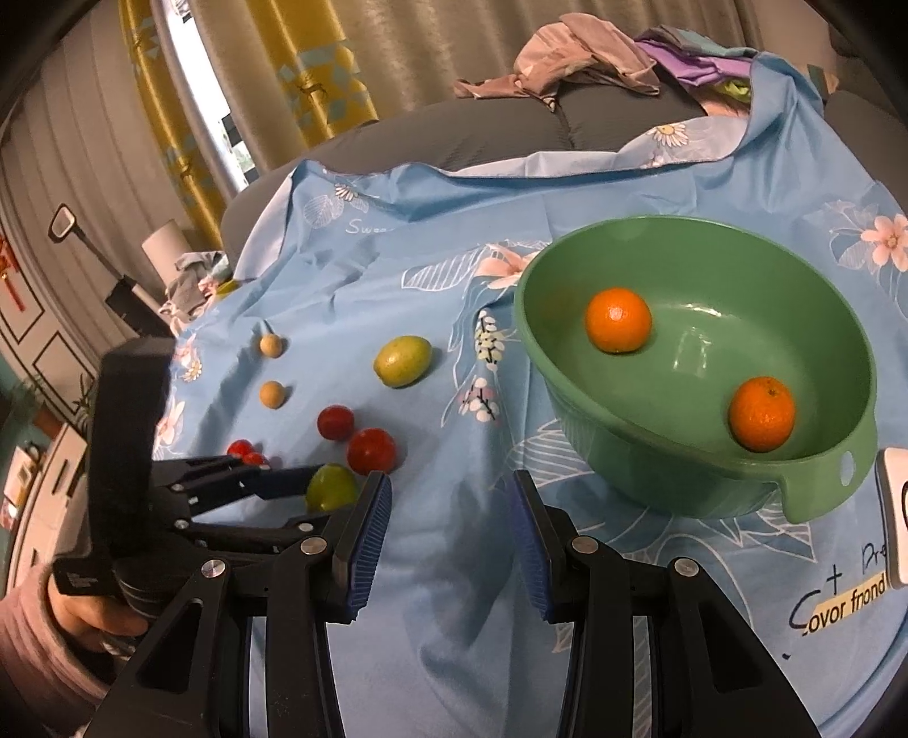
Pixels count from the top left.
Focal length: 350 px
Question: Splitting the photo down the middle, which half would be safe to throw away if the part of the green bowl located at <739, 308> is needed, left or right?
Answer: left

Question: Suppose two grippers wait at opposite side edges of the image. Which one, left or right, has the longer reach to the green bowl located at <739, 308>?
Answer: left

